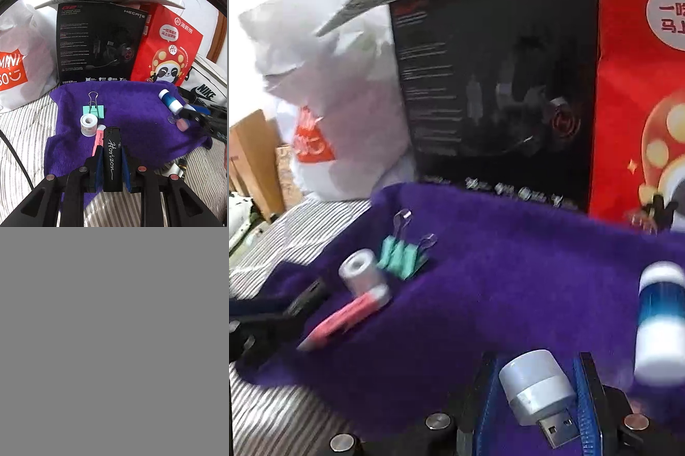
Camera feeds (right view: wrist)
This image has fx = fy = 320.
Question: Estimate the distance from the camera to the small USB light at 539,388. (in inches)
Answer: 3.6 inches

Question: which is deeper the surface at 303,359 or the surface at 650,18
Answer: the surface at 303,359

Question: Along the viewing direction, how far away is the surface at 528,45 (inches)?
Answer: 8.7 inches

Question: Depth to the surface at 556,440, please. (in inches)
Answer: 3.4 inches

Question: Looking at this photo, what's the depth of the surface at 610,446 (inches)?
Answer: 2.1 inches

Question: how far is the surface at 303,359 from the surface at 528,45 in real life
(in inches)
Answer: 11.8 inches

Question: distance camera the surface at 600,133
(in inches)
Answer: 8.5 inches

